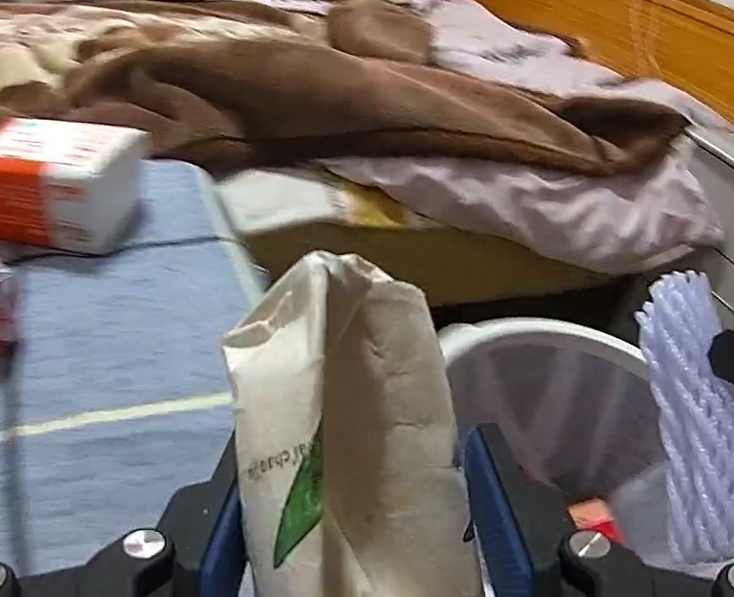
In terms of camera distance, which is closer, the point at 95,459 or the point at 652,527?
the point at 95,459

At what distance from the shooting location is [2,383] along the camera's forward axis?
0.254 metres

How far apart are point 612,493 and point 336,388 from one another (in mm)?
372

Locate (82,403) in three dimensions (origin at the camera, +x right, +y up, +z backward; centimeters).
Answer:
(-14.9, -5.5, -25.7)

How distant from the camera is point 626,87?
1.068 m

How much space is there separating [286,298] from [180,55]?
72.7cm

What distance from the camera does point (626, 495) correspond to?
14.80 inches

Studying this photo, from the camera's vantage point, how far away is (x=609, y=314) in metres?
1.025

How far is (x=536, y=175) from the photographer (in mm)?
763

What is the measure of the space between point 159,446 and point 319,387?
0.618 ft

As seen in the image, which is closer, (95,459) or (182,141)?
(95,459)

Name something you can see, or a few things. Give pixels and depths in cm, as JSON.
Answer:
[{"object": "crumpled paper bag", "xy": [354, 443], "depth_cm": 11.0}, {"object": "blue table", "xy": [60, 399], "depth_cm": 25.5}]

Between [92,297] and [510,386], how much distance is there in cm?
29.1

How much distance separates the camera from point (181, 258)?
37.2 centimetres

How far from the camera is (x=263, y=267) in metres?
0.680

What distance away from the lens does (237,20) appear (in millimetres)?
1470

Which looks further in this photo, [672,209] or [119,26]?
[119,26]

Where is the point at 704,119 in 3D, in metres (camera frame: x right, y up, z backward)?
(0.688, 0.366, -0.927)
